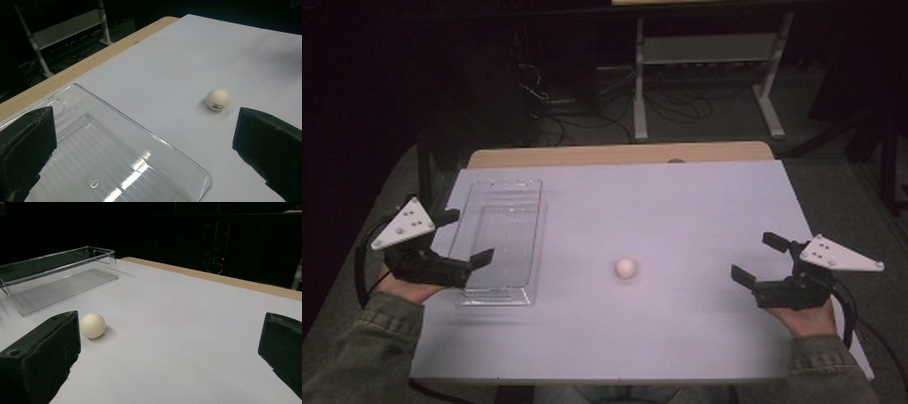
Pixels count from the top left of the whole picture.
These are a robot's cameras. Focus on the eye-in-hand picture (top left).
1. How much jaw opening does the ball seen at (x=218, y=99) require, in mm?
Maybe 40 mm.
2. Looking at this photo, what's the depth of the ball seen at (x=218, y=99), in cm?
The camera is 31.1 cm from the ball seen at (x=218, y=99).
